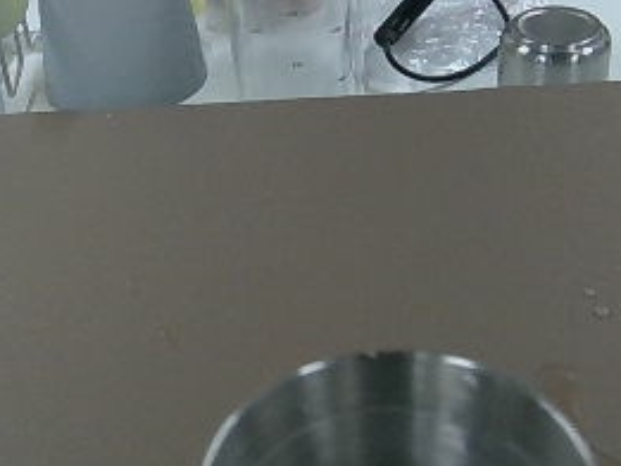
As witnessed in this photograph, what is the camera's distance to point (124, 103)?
1.572 ft

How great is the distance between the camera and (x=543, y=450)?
14.3 cm

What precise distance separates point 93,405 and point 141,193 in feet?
0.336

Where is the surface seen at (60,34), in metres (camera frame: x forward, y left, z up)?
(0.468, 0.107, 0.085)

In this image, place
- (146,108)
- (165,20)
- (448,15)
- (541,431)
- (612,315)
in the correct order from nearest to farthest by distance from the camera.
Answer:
1. (541,431)
2. (612,315)
3. (146,108)
4. (165,20)
5. (448,15)

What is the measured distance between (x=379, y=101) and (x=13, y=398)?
0.624ft

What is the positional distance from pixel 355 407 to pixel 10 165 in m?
0.287

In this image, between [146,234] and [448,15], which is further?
[448,15]

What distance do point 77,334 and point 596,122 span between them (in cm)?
20.4

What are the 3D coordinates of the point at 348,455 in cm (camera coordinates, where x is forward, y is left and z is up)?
(15.6, -0.5, -3.1)

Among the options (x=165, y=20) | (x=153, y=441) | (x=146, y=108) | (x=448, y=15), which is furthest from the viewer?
(x=448, y=15)

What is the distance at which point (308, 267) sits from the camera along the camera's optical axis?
0.353 metres

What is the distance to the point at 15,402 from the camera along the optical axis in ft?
1.025

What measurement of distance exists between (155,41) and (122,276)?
15.4 centimetres

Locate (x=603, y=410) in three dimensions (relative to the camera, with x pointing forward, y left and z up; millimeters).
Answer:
(297, -77, -46)

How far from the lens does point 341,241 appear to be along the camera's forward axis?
362mm

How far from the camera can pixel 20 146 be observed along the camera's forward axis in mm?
421

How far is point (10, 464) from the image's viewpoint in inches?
11.57

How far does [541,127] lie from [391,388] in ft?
0.894

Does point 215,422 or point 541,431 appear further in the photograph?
point 215,422

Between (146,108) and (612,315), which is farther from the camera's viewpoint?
(146,108)

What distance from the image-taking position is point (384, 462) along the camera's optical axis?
0.517ft

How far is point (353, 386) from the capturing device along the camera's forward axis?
0.501ft
